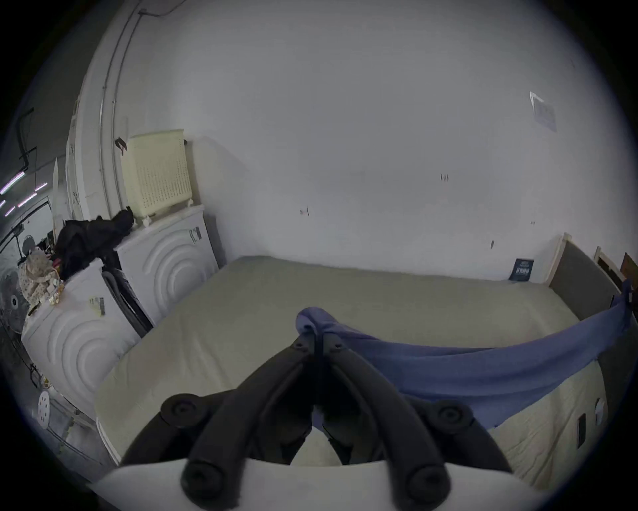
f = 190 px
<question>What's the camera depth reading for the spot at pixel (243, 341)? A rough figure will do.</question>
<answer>About 53 cm</answer>
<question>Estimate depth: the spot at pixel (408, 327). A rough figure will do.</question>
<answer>About 56 cm</answer>
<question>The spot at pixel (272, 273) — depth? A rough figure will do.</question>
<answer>About 89 cm</answer>
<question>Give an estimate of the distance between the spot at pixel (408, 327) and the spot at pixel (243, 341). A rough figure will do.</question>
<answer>About 54 cm</answer>
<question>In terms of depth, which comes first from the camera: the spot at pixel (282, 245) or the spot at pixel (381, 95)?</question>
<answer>The spot at pixel (381, 95)</answer>
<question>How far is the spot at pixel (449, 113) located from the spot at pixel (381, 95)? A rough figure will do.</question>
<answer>About 30 cm</answer>
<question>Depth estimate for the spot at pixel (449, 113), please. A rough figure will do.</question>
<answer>About 50 cm</answer>
